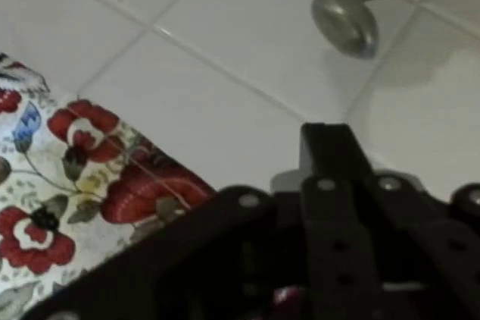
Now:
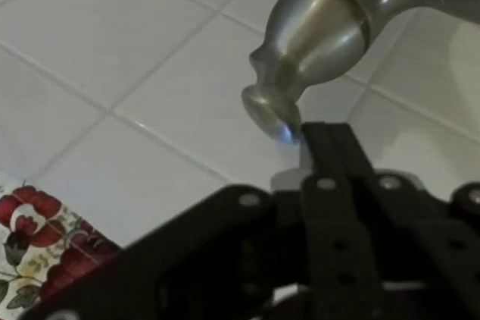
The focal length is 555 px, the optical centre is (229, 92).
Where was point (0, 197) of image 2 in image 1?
[54, 111]
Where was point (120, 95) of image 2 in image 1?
[159, 11]
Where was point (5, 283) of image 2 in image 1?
[65, 198]
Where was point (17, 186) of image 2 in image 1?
[71, 99]
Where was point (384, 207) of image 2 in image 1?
on the gripper
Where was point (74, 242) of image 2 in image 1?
[134, 158]
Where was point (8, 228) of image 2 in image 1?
[66, 143]
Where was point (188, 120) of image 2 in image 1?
[230, 37]
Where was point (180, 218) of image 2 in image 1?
on the gripper
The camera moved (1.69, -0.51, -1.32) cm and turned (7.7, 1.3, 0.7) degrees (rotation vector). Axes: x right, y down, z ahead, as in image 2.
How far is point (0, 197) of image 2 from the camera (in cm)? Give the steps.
Same point in image 1: (54, 111)
Lens distortion: small
Without the rotation = (54, 111) rotated by (-7.7, -1.3, -0.7) degrees = (38, 189)
Parallax in x = 38 − 0 = 38 px
Pixels from centre = 38 − 229 = -191 px
Depth = (focal length × move right − pixels from centre × move ahead) / parallax = (555 × 1.69 − (-191) × (-1.32)) / 38 = (937.95 − 252.12) / 38 = 685.83 / 38 = 18.0 cm
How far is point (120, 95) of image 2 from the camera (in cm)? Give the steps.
Same point in image 1: (159, 11)
Lens distortion: small
Without the rotation = (159, 11) rotated by (-7.7, -1.3, -0.7) degrees = (146, 87)
Parallax in x = 146 − 120 = 26 px
Pixels from centre = 146 − 229 = -83 px
Depth = (focal length × move right − pixels from centre × move ahead) / parallax = (555 × 1.69 − (-83) × (-1.32)) / 26 = (937.95 − 109.56) / 26 = 828.39 / 26 = 31.9 cm
